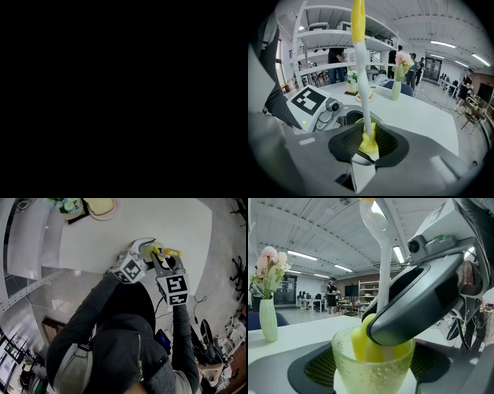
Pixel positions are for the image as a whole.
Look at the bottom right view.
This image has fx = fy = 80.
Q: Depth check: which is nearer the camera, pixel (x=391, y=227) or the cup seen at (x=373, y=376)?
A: the cup seen at (x=373, y=376)
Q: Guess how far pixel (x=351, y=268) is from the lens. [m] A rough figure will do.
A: 4.64 meters
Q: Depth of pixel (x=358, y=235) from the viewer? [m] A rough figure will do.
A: 2.29 meters
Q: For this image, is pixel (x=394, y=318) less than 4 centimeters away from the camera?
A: no
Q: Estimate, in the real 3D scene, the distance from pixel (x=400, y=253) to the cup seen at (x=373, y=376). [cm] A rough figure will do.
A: 316 centimeters
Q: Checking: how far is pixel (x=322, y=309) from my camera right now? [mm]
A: 4425 millimeters
